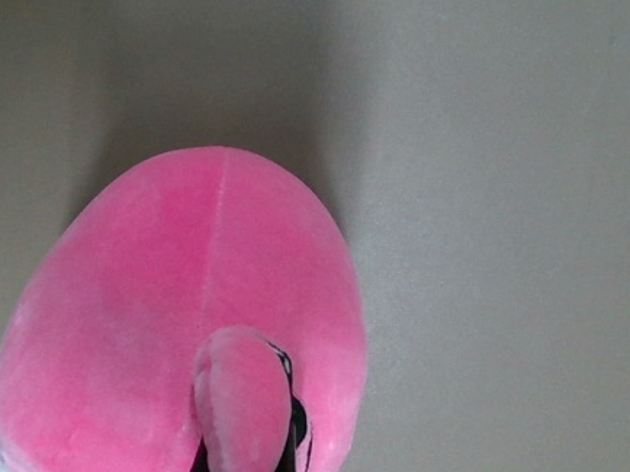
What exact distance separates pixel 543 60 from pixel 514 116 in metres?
0.031

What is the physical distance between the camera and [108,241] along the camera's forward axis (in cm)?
19.1

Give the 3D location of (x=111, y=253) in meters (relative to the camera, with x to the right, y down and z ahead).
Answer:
(-0.070, 0.006, 0.188)

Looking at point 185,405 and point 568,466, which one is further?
point 568,466

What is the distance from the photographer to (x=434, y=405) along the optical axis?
318mm

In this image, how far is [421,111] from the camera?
0.297 metres

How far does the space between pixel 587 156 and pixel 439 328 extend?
0.119m

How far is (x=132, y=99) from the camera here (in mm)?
293

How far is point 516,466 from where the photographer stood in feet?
1.060

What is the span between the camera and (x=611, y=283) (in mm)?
310

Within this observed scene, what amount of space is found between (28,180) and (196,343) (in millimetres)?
190

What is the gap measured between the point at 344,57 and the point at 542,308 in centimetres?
17.2

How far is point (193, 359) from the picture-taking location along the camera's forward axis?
0.517 feet

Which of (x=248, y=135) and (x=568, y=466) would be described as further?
(x=568, y=466)

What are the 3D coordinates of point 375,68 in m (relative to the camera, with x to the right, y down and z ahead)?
(0.031, -0.086, 0.293)

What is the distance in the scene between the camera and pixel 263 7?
288 mm

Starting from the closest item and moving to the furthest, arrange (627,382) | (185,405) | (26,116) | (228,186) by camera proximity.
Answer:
(185,405)
(228,186)
(26,116)
(627,382)

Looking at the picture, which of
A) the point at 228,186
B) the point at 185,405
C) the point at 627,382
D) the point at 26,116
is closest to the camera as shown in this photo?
the point at 185,405

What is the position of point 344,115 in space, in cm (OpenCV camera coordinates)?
(1.5, -6.3, 29.6)

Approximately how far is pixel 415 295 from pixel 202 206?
0.153 m

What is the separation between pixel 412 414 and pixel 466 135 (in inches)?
6.16

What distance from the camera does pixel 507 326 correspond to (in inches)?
12.30

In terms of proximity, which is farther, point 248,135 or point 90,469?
point 248,135
